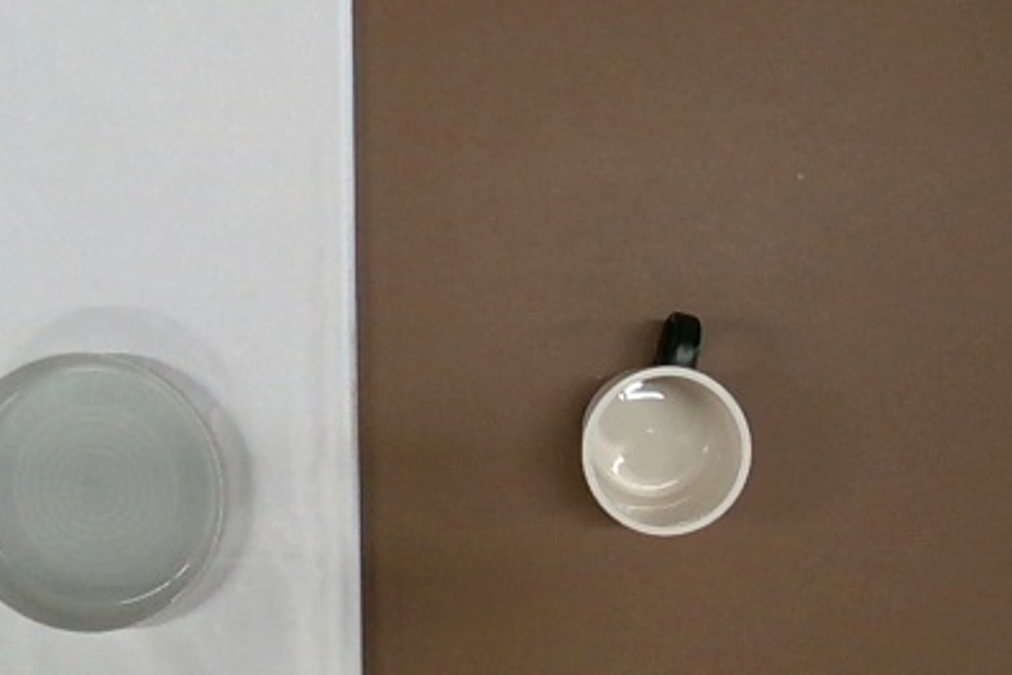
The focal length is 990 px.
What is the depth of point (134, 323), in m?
0.649
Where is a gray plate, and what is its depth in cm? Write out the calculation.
Position in the image: (90, 489)
Opposite edges: (89, 354), (89, 630)
Apparent span = 630 − 354 = 276 px
Physical span ≈ 18.2 cm
Depth = focal length × physical span ÷ apparent span = 990 × 18.2 ÷ 276 = 65.3 cm
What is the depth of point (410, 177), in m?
0.635
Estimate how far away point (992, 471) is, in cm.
63.5
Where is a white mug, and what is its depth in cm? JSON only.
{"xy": [663, 453], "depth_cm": 63.8}
